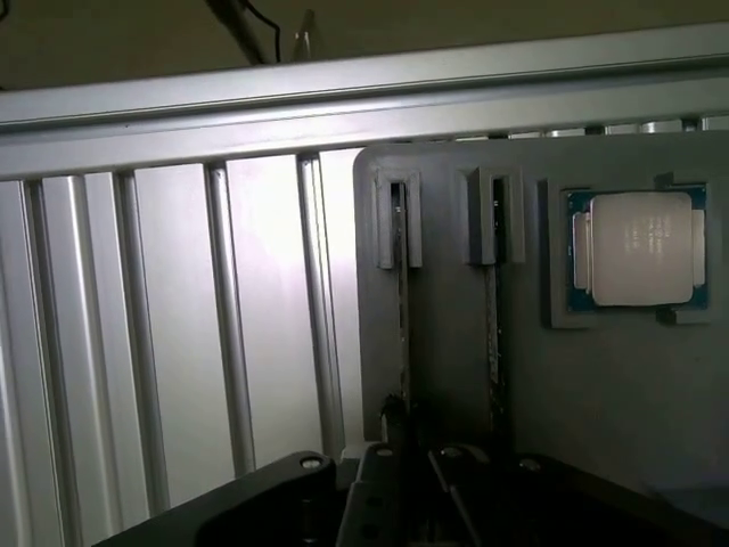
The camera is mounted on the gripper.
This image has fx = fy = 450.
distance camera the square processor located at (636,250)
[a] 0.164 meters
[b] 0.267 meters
a
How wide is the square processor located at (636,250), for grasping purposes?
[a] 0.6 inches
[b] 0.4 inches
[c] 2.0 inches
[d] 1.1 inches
c
